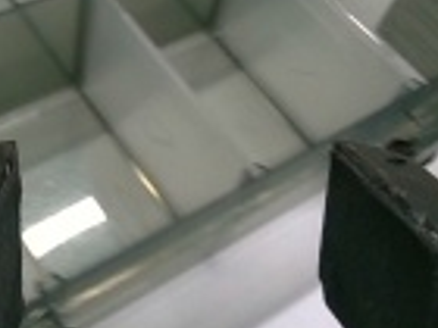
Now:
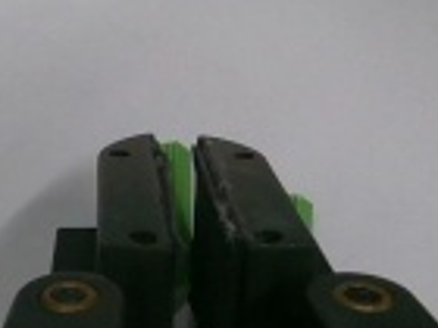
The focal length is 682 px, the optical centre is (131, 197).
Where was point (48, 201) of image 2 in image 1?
out of view
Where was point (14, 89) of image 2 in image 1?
out of view
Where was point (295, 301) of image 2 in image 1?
on the gripper
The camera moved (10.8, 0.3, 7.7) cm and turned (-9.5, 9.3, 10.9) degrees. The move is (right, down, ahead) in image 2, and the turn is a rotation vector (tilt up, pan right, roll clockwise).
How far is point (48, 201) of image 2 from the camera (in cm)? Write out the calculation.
In image 1: out of view, so can't triangulate
Depth ≈ 11.3 cm
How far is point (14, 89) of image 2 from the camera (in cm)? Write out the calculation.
In image 1: out of view, so can't triangulate
Depth ≈ 12.0 cm
